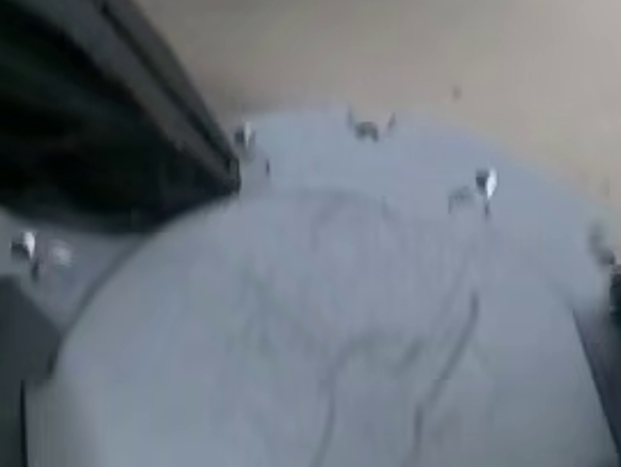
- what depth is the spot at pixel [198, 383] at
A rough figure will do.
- 9 centimeters.
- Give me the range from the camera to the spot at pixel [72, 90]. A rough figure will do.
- 9 centimeters.
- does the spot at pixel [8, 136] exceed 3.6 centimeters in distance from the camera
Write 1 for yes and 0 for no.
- 1
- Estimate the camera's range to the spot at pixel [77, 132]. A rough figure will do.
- 9 centimeters.
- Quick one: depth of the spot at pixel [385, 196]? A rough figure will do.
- 10 centimeters.
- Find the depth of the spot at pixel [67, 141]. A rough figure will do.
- 9 centimeters.
